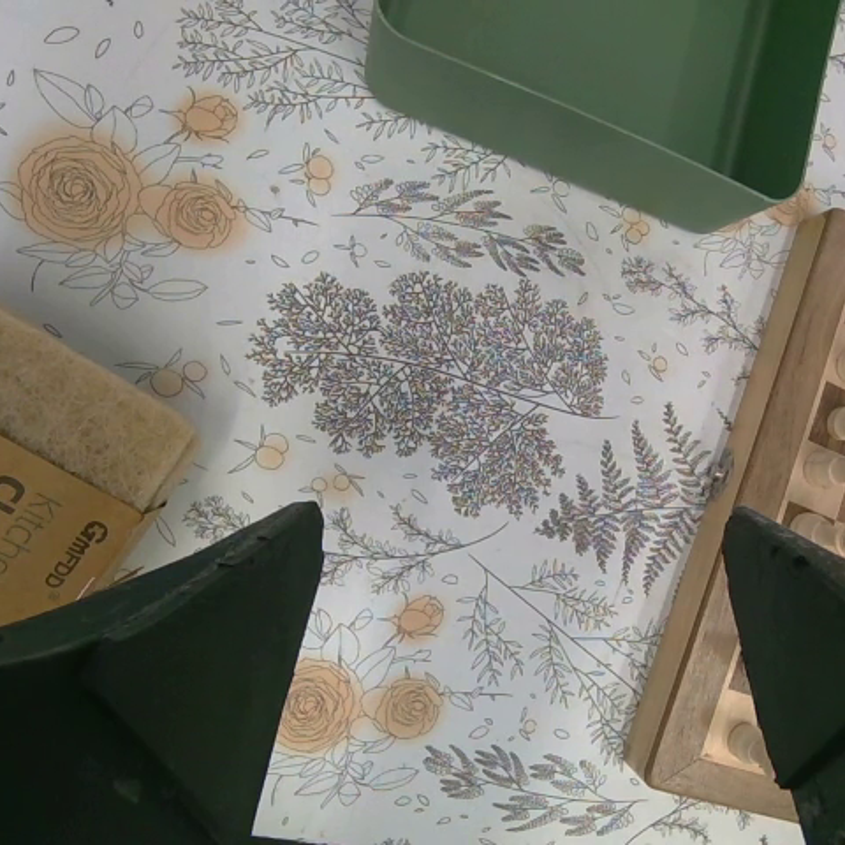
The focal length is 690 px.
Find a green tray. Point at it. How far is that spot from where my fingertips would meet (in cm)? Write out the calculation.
Where the fingertips would meet: pixel (518, 518), depth: about 14.9 cm
Green tray: pixel (675, 106), depth: about 33.0 cm
Ahead = object depth - fingertip depth = 33.0 - 14.9 = 18.1 cm
Right of the fingertips: about 7.3 cm
Down from the fingertips: about -17.5 cm
Straight-line distance = sqrt(ahead^2 + right^2 + down^2) = sqrt(18.1^2 + 7.3^2 + (-17.5)^2) = 26.2 cm
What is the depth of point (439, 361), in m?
0.30
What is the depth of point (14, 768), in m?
0.07
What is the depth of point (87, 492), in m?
0.21
